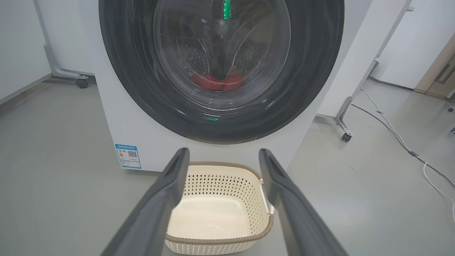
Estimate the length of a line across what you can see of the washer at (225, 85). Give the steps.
Physical size ≈ 51.4 cm
Opposite edges: (97, 85), (323, 85)
Size in the image = 323 - 97 = 226 px
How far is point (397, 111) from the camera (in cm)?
170.2
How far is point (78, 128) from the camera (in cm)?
68.7
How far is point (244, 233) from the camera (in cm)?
47.5
